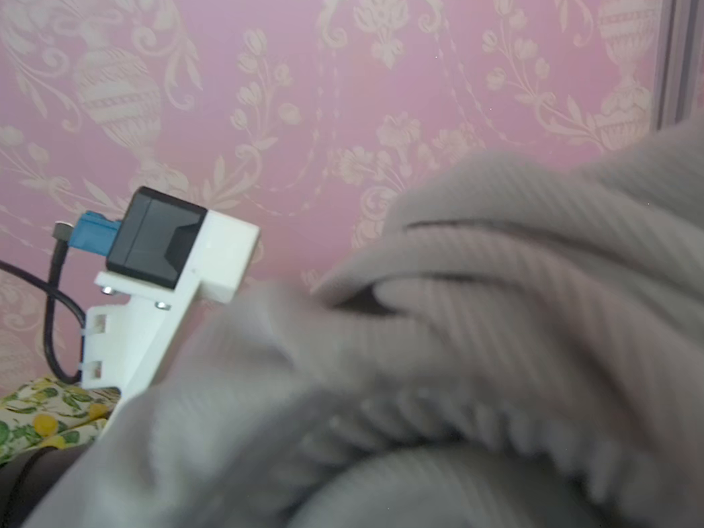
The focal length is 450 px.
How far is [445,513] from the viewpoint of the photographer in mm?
58

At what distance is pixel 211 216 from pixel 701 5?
515 millimetres

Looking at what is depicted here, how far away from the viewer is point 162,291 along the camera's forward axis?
182 mm

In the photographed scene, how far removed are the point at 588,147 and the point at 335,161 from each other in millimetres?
311

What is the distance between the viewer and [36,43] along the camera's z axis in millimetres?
493

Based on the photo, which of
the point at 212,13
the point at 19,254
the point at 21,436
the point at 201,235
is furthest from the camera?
the point at 19,254

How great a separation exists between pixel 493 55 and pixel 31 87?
0.477 meters

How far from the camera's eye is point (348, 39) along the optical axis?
465 mm

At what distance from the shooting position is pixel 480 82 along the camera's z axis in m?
0.476

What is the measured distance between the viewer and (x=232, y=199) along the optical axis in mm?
571

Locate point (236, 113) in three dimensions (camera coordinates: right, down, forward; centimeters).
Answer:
(-12.1, -15.6, 51.5)

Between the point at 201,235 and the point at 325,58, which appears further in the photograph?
the point at 325,58

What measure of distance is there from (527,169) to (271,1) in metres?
0.470

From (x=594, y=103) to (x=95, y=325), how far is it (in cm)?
51.1

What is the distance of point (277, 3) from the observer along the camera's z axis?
452 mm

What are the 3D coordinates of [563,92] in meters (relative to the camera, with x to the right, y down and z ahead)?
(0.246, -0.187, 0.474)

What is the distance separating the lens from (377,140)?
521 millimetres

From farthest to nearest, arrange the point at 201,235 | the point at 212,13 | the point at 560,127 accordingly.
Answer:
the point at 560,127, the point at 212,13, the point at 201,235

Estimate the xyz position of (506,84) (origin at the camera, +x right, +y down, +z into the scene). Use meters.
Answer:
(0.175, -0.191, 0.476)

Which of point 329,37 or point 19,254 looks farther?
point 19,254

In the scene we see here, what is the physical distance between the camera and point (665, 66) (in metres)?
0.437

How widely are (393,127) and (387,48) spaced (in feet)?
0.269

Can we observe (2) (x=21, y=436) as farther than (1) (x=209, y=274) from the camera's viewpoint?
Yes
